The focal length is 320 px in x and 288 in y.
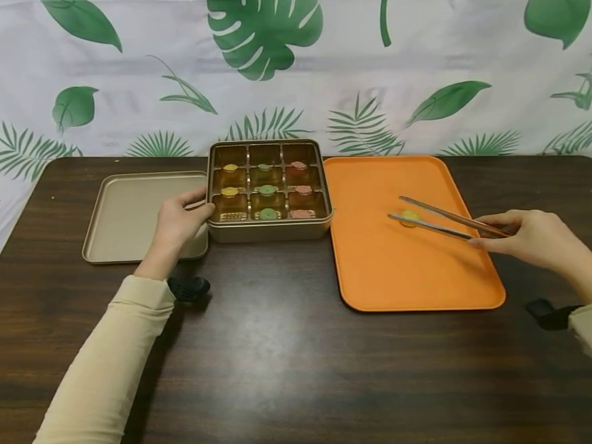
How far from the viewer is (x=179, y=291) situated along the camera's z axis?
1.214 feet

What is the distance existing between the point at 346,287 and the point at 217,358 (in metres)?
0.198

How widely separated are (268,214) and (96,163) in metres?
0.346

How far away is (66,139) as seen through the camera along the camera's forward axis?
1.787 feet

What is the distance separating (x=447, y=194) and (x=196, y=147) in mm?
443

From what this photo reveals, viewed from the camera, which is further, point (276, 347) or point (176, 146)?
point (176, 146)

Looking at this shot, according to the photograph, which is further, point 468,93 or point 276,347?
point 468,93

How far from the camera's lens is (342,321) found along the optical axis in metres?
0.433

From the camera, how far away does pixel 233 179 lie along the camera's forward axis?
55.9cm

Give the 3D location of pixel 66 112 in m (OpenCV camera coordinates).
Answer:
(-0.379, -0.202, 0.505)

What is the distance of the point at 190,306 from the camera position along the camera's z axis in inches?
16.59

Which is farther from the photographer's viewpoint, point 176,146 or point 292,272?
point 176,146

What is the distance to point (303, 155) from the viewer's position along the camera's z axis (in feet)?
1.891

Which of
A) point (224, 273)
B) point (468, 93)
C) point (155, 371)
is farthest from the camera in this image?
point (468, 93)

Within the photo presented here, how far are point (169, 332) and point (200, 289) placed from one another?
0.265 ft

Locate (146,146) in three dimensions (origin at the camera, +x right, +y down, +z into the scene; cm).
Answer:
(-27.3, -15.3, 57.2)

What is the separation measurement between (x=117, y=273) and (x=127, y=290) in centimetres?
14.7

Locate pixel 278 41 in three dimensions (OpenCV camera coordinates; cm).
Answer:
(-2.5, -27.1, 44.7)

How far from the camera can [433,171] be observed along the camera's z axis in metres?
0.591

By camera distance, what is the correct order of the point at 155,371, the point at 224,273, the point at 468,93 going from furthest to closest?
the point at 468,93
the point at 224,273
the point at 155,371

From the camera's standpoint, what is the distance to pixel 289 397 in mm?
372

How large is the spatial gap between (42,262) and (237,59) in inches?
17.01

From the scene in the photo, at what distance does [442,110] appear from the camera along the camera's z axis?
56.2cm
